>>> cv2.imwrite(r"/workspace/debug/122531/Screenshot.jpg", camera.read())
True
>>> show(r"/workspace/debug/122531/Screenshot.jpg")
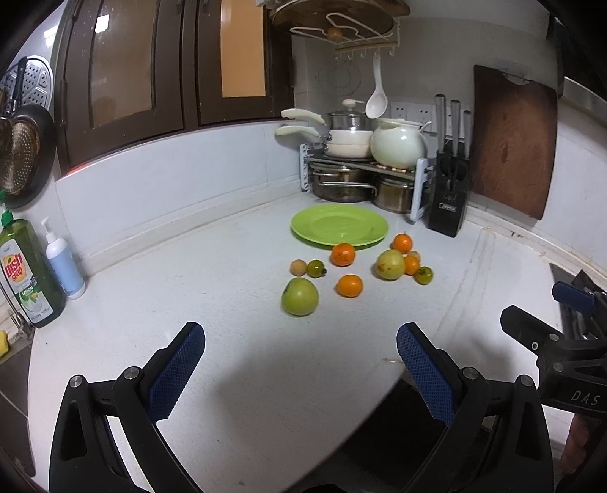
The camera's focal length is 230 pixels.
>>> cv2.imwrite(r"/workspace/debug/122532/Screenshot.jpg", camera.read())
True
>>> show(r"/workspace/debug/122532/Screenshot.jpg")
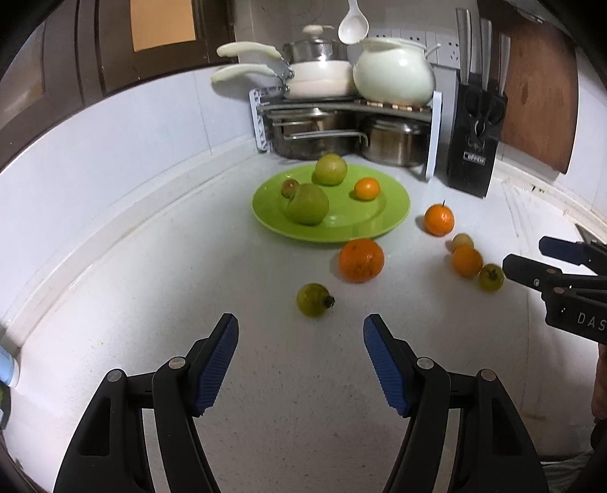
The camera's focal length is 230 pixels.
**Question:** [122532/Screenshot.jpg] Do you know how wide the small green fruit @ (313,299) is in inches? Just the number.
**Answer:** 1.1

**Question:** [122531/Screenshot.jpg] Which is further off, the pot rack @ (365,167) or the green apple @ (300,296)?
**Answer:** pot rack

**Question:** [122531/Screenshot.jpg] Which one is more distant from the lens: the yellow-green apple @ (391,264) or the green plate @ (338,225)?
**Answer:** green plate

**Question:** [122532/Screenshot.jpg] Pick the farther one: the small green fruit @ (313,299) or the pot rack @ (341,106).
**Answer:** pot rack

